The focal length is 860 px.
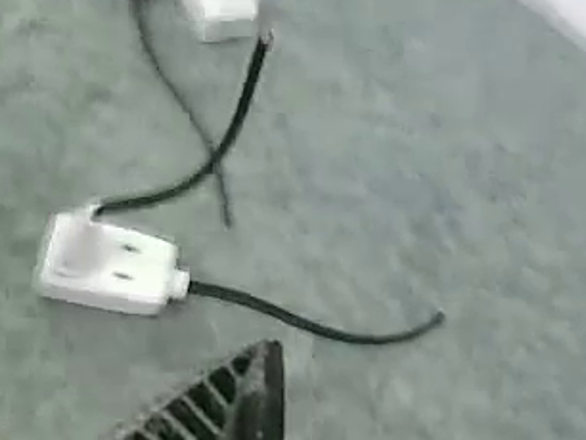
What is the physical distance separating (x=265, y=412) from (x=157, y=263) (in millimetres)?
235

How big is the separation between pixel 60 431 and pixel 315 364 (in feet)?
0.340

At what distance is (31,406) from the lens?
0.327 metres

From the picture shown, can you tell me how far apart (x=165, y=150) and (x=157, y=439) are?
297 mm

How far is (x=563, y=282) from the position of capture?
427 millimetres

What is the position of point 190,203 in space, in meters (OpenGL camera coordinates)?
(-0.045, 0.007, -0.383)

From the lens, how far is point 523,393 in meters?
0.390

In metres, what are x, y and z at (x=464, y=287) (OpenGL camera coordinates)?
(0.082, -0.033, -0.407)

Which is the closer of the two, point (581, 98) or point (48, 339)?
point (48, 339)

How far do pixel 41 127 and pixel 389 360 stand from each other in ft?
0.593

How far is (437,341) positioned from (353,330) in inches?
1.62

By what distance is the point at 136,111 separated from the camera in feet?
1.298

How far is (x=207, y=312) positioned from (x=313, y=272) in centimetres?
5.2

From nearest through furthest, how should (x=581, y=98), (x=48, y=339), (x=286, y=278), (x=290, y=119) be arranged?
(x=48, y=339) → (x=286, y=278) → (x=290, y=119) → (x=581, y=98)

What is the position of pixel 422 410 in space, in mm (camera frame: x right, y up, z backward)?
(56, -83, -372)

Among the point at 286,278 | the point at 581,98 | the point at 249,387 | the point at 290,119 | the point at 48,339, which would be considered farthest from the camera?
the point at 581,98

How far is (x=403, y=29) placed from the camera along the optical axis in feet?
1.545

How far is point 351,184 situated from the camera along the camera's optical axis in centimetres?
41.4

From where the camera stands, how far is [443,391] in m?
0.379

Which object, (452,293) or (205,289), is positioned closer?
(205,289)

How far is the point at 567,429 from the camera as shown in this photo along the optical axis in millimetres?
389

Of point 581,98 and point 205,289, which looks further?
point 581,98

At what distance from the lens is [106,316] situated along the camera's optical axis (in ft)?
1.142
